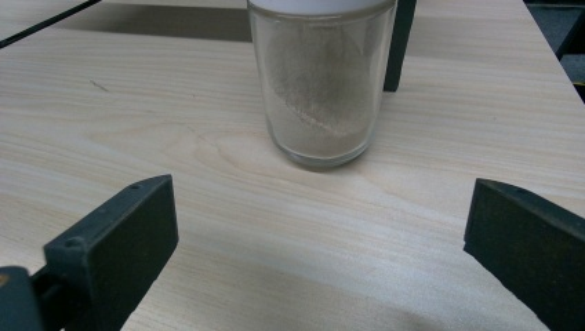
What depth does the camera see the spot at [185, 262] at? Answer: 16.4 cm
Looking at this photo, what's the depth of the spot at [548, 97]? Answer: 24.8 cm
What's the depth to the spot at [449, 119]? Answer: 23.7 cm
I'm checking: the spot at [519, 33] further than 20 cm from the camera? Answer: yes
